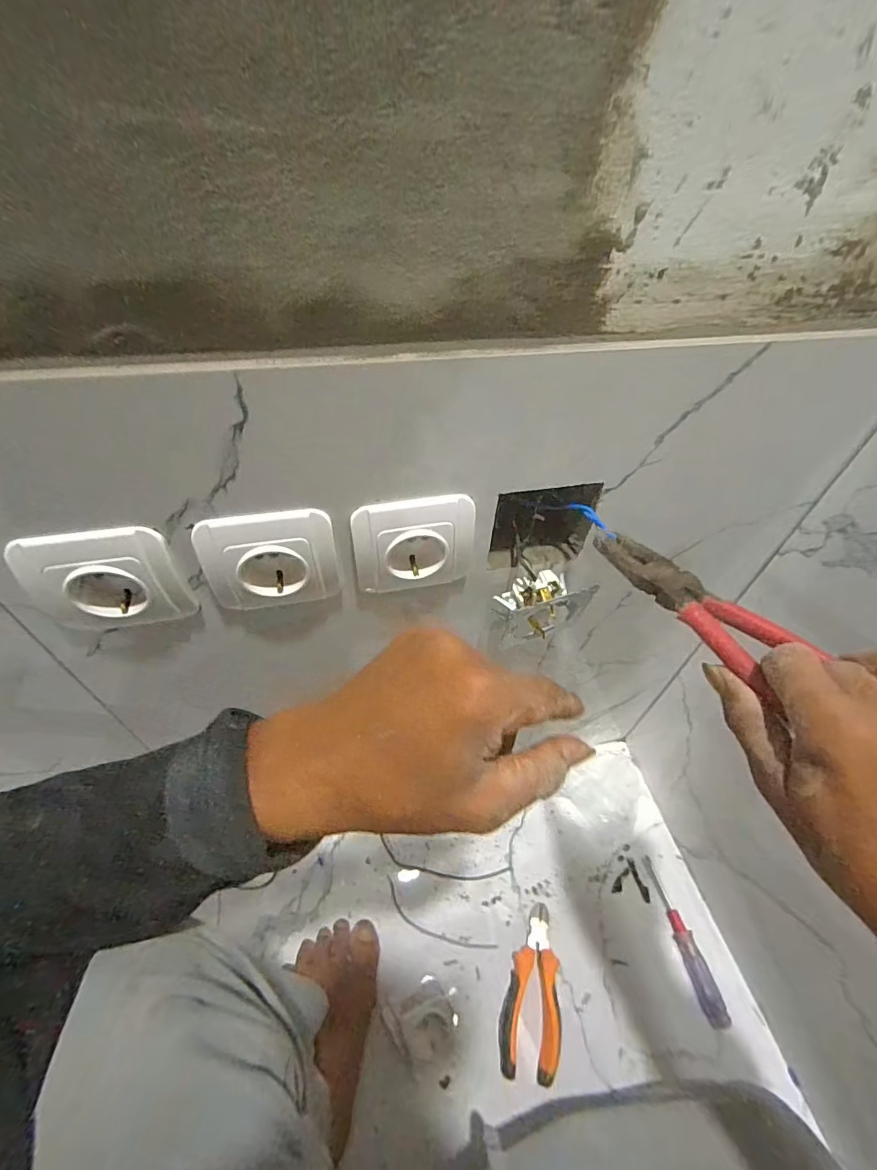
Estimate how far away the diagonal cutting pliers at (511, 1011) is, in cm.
54.2
